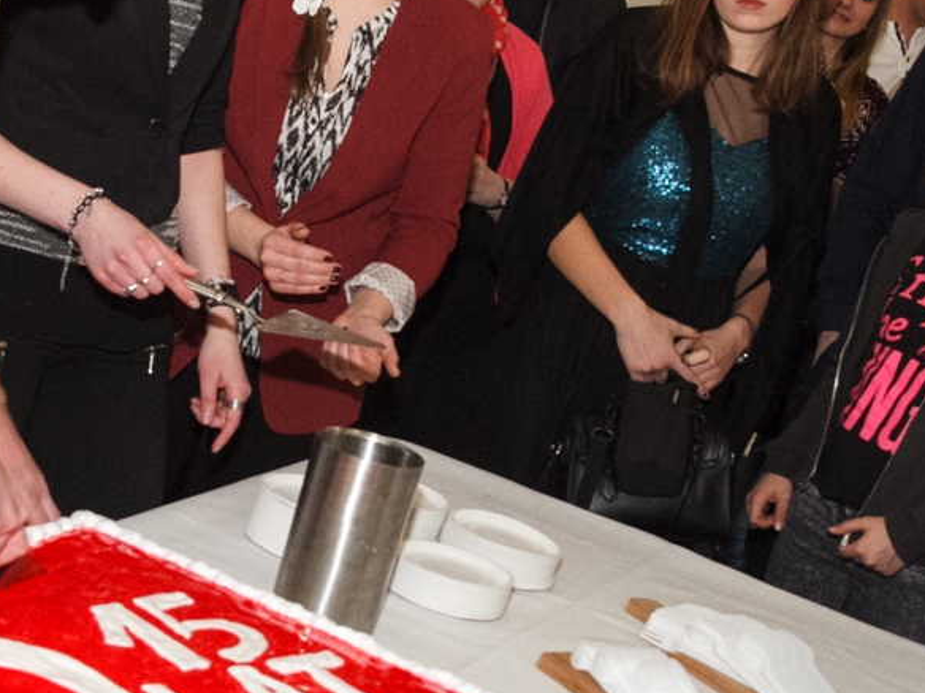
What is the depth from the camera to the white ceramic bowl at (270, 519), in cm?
189.6
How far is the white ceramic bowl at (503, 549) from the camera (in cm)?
202.9
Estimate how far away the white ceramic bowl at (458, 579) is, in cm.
184.6
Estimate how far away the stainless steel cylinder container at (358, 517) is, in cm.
165.1
